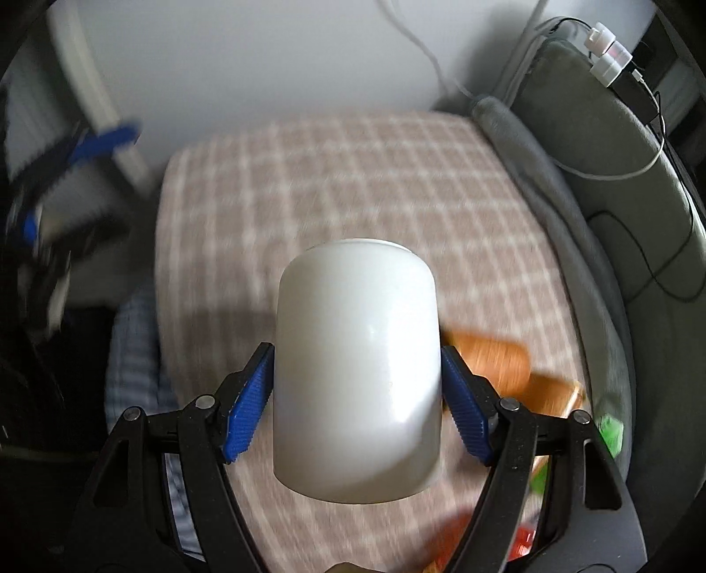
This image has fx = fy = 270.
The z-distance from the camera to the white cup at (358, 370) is 3.1 inches.
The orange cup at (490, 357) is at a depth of 6.3 inches.
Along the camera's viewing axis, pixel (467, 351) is 6.1 inches out.
